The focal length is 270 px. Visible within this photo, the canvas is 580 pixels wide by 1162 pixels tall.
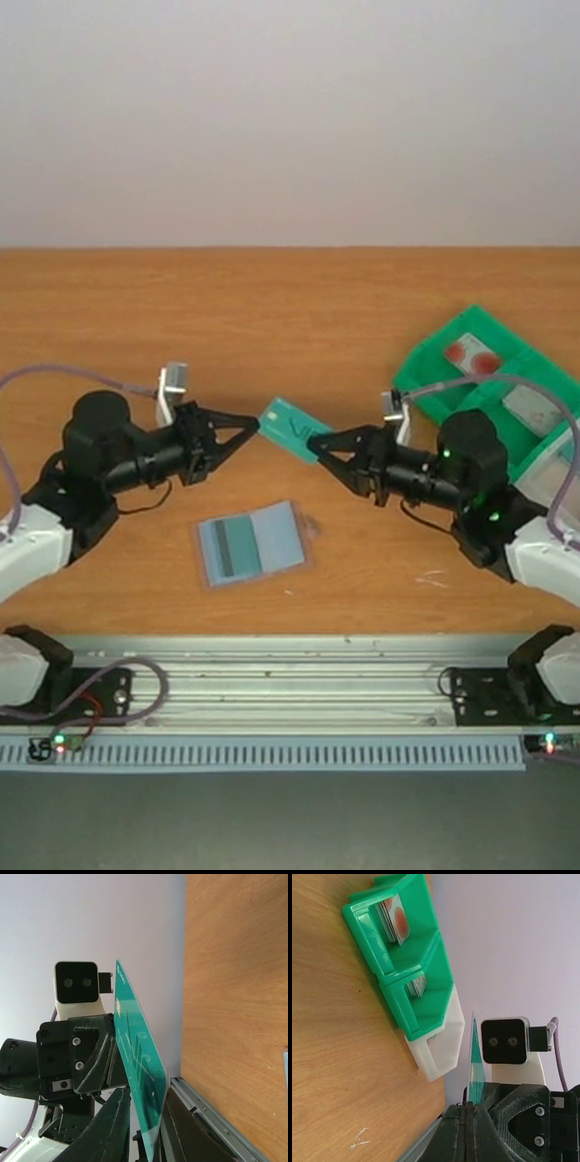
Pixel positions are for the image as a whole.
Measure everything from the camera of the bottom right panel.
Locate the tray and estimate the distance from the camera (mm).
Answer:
(362, 917), 364 mm

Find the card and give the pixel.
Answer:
(477, 1066)

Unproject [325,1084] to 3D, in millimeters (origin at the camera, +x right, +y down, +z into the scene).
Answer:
(-130, 79, 333)

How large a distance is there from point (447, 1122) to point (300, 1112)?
0.893 feet

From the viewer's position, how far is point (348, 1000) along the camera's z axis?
1.259 feet

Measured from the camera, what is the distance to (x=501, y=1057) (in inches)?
9.53

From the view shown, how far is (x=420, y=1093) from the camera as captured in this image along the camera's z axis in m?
0.588

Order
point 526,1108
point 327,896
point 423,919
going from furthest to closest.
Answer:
point 423,919, point 327,896, point 526,1108

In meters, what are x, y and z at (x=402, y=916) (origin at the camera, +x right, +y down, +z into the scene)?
(-0.060, -0.183, 0.500)

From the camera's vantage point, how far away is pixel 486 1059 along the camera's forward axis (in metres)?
0.250

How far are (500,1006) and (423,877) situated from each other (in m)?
0.381

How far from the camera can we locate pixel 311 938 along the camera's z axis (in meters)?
0.331

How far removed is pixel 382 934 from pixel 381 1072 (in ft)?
0.750

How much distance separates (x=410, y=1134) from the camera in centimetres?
52.9

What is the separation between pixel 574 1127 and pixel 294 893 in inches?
14.23

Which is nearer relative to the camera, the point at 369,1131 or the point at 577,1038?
the point at 369,1131

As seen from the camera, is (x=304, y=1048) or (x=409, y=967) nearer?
(x=304, y=1048)

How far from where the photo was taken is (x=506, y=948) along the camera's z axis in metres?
0.716

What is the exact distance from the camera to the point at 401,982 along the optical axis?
1.394 feet
